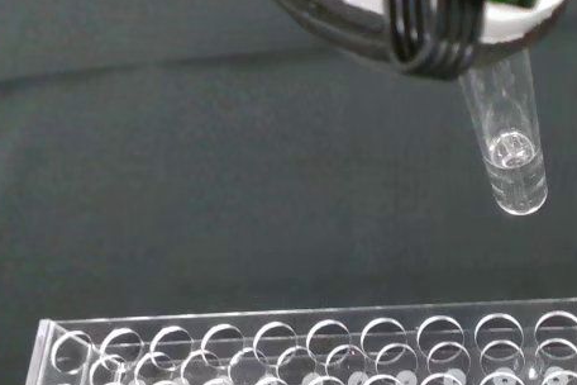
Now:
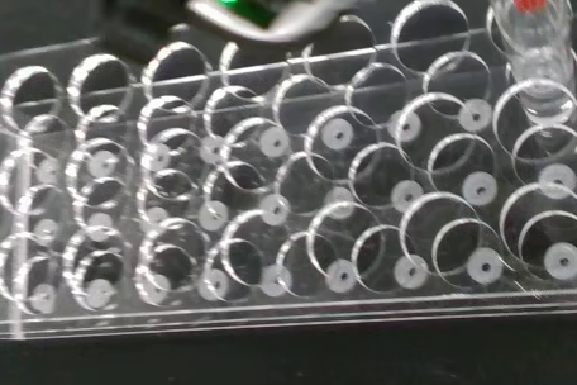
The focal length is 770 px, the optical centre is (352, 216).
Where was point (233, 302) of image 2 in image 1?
out of view
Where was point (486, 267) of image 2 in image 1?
out of view
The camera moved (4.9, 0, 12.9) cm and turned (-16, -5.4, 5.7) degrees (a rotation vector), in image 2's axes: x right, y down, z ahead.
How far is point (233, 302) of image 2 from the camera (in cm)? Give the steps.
Match in image 1: out of view, so can't triangulate
Depth ≈ 27.2 cm
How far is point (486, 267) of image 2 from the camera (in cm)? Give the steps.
Match in image 1: out of view, so can't triangulate
Depth ≈ 24.3 cm
